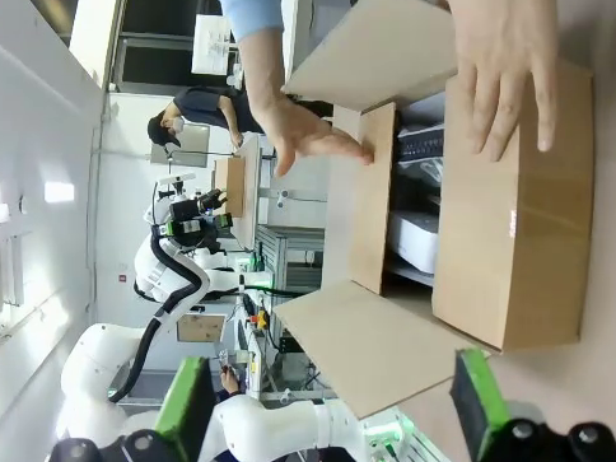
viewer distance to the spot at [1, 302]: 2666 mm
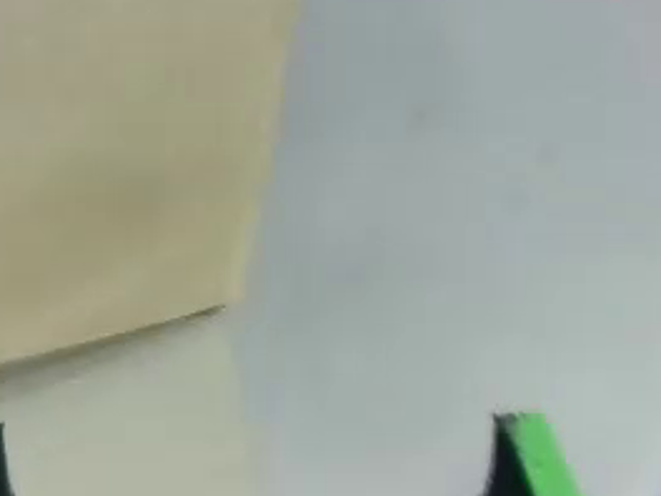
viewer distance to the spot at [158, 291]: 266 mm
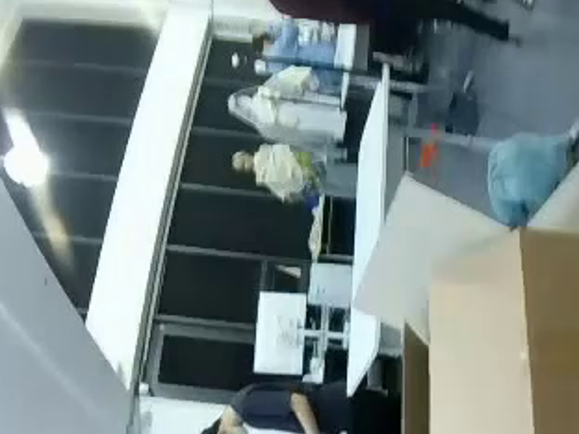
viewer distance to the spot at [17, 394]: 3429 mm
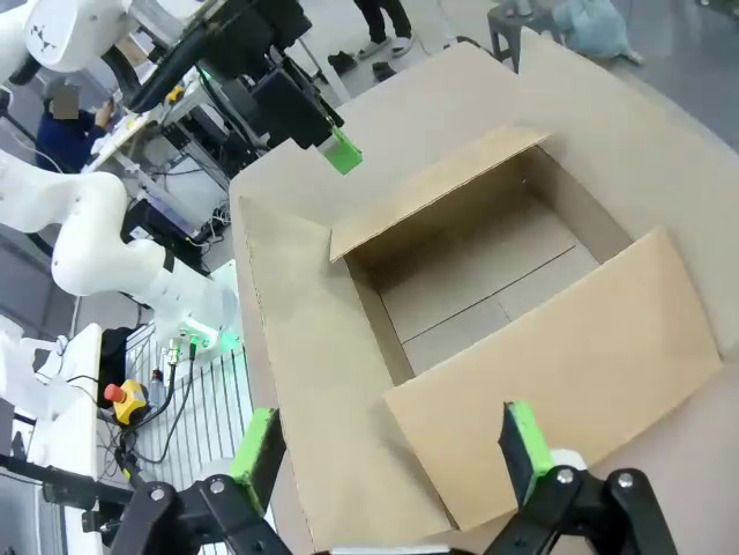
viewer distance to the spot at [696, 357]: 242 mm
